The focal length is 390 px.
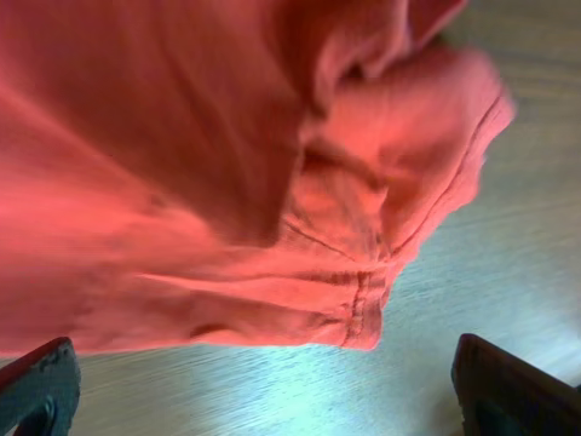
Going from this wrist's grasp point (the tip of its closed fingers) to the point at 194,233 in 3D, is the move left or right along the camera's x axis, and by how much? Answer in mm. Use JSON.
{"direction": "left", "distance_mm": 29}

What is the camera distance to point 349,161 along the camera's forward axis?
15.7 cm

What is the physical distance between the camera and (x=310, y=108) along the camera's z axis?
0.14 metres

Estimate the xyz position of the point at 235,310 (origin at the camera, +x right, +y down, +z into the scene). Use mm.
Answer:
(-24, 40, 168)

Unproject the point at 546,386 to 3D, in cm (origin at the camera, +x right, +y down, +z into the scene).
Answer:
(4.4, 2.9, 6.9)

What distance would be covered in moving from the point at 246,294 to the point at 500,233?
172mm

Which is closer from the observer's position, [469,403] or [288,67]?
[469,403]

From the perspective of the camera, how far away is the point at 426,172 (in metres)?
0.17

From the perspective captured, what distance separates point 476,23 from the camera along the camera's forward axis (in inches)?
6.99

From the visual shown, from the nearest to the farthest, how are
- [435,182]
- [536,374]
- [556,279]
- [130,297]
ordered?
[536,374] → [130,297] → [435,182] → [556,279]

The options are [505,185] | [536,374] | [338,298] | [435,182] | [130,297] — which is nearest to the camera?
[536,374]

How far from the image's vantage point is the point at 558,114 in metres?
0.23

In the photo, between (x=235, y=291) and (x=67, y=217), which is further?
(x=235, y=291)

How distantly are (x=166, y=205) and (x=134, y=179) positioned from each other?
13mm

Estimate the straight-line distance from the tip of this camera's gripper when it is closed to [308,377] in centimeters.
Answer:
13.2

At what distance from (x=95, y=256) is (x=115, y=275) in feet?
0.04

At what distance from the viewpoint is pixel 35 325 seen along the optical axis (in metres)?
0.13

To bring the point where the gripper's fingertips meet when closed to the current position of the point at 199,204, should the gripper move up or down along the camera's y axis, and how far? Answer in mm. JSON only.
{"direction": "up", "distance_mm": 39}

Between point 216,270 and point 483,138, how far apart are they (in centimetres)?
13.1

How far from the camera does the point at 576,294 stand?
1.126 feet

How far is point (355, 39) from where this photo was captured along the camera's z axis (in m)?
0.13

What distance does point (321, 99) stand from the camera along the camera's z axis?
134 mm

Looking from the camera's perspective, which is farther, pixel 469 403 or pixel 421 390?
pixel 421 390

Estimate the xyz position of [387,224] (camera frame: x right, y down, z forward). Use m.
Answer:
(0.043, 0.003, 0.177)

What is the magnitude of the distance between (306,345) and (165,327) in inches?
3.12

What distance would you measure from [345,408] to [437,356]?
76 millimetres

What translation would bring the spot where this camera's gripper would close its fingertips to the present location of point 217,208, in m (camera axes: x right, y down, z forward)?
(-0.019, -0.037, 0.040)
